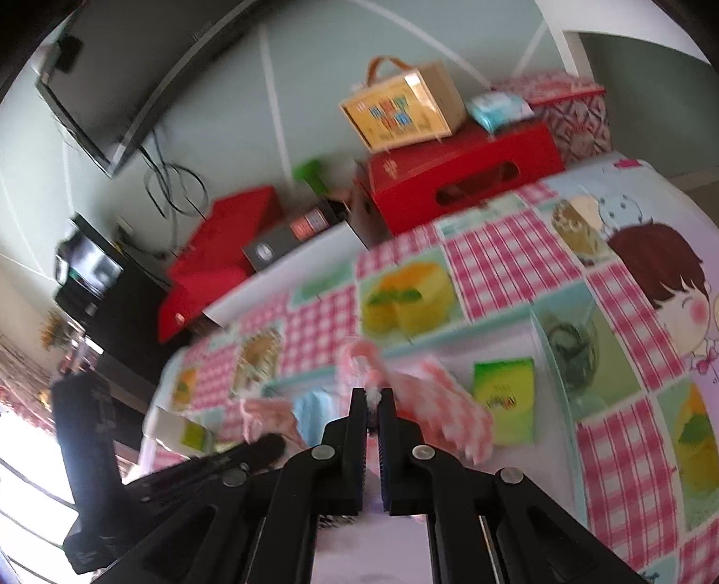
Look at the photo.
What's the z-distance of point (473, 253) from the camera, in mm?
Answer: about 294 mm
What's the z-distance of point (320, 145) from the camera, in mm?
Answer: about 623 mm
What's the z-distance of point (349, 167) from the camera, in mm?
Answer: about 660 mm
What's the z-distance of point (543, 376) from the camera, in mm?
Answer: about 175 mm
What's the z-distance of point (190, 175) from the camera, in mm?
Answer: about 656 mm
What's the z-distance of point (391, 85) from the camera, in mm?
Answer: about 399 mm
